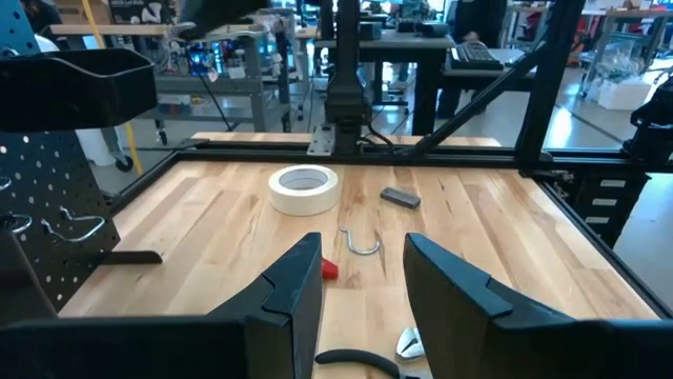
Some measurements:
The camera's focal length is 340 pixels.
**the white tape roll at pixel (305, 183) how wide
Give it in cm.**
10.9

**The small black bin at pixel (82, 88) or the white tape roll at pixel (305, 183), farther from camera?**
white tape roll

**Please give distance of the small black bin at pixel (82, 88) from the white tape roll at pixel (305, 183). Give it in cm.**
37.4

